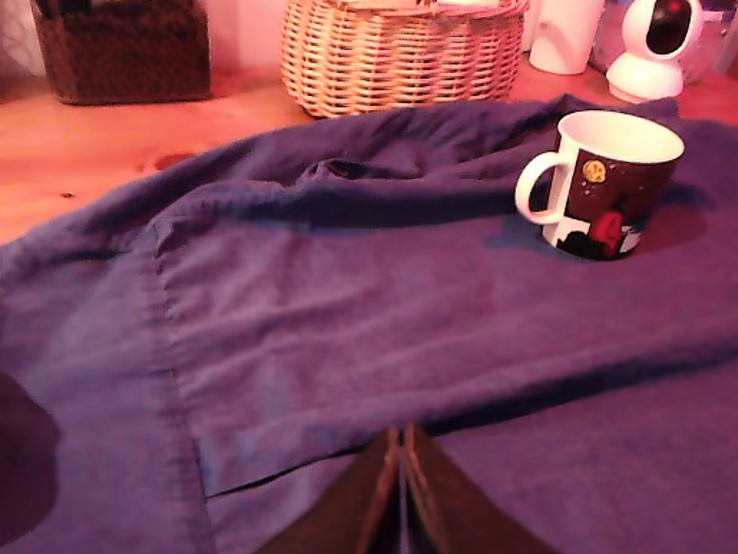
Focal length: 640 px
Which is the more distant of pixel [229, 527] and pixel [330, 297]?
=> pixel [330, 297]
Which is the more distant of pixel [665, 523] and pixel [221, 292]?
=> pixel [221, 292]
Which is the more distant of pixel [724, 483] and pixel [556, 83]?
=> pixel [556, 83]
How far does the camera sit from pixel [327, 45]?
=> about 55.3 cm
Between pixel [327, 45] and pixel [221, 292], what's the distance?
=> about 27.3 cm
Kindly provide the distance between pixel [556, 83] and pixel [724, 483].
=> about 57.3 cm
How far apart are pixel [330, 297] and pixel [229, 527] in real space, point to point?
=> about 16.1 cm
